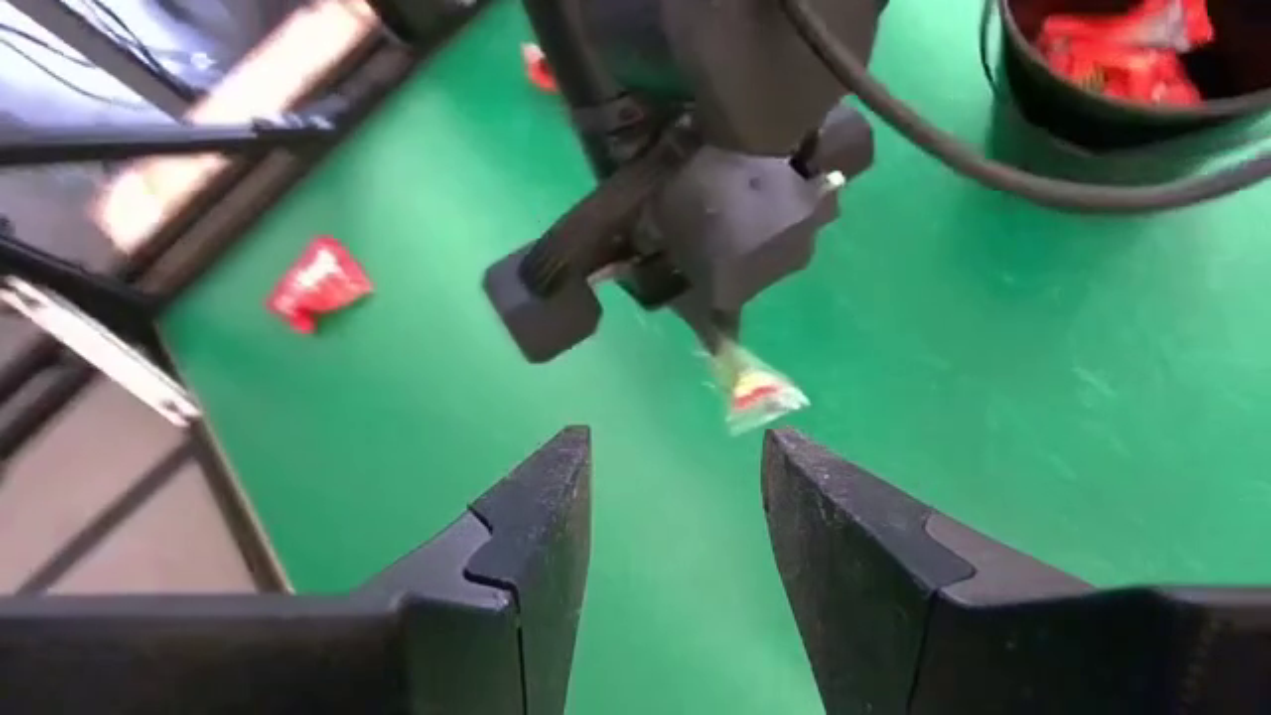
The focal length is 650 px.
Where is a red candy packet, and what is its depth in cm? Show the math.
Pixel: (324, 285)
Edge pixels: (280, 315), (352, 258)
Size in pixels = √((352 − 280)² + (315 − 258)²) = 92 px
Physical size ≈ 7.0 cm
Depth = focal length × physical size / size in pixels = 650 × 7.0 / 92 = 49.5 cm
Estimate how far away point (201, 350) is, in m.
0.548
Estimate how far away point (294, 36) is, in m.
0.643
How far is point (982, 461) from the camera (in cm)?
34.9
